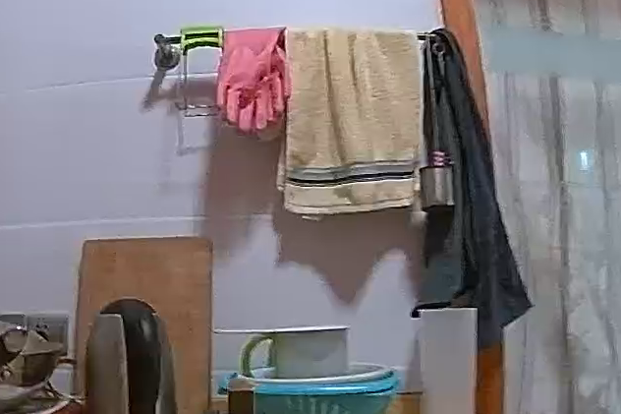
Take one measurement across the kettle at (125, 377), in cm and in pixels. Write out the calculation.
Real span ≈ 13.8 cm
Edges: (84, 377), (173, 377)
Span in the image = 173 - 84 = 89 px
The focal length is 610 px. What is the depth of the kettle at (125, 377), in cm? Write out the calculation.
Depth = focal length * real span / span in the image = 610 * 13.8 / 89 = 94.6 cm
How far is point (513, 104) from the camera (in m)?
1.372
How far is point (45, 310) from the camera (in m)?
1.174
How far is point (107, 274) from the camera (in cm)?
114.0
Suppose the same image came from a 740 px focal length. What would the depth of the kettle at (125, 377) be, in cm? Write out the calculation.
Depth = focal length * real span / span in the image = 740 * 13.8 / 89 = 114.7 cm
